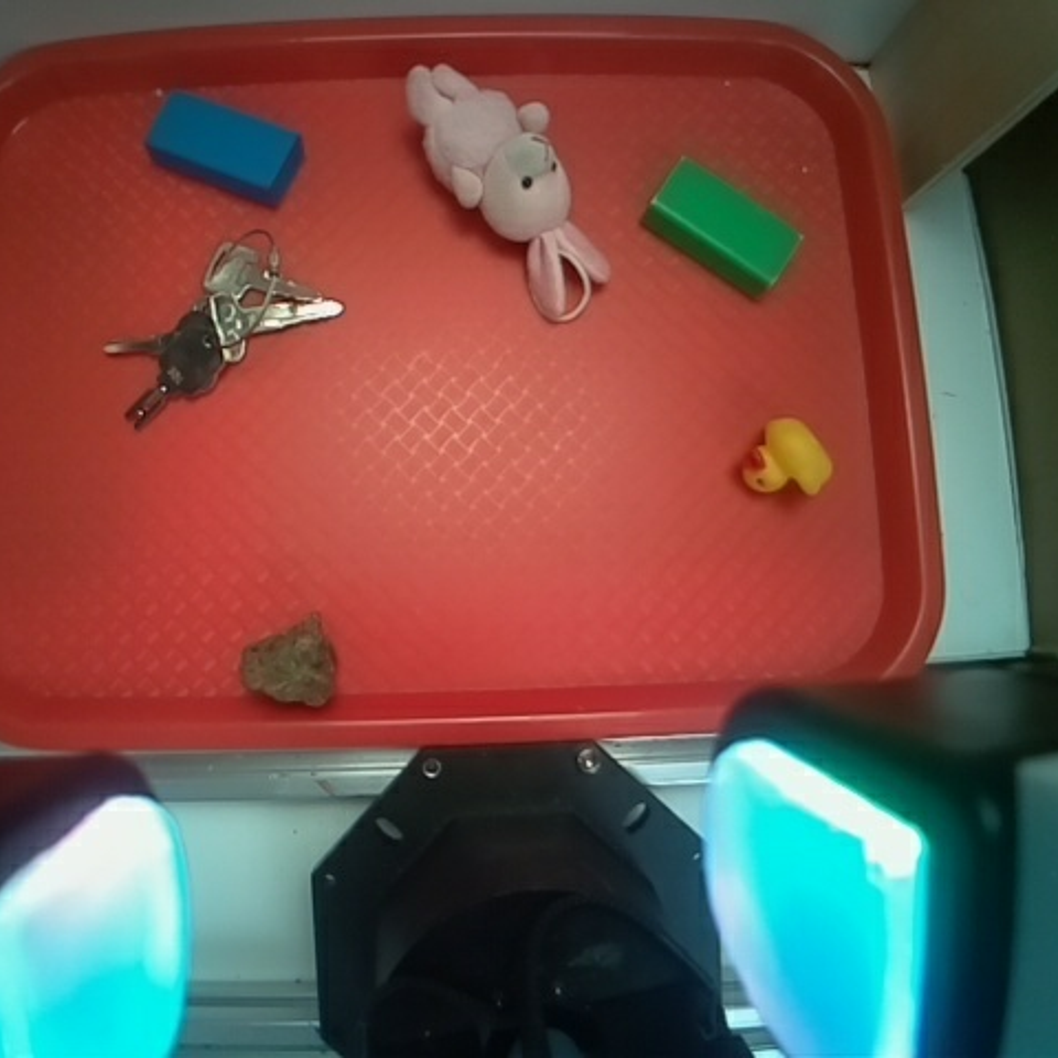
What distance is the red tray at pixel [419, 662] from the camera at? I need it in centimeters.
29.6 centimeters
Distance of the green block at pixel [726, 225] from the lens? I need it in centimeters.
30.0 centimeters
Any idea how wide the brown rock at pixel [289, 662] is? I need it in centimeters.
3.7 centimeters
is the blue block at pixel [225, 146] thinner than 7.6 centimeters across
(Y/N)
Y
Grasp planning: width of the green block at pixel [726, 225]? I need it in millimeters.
37 millimeters
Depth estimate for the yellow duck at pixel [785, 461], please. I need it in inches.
11.5 inches
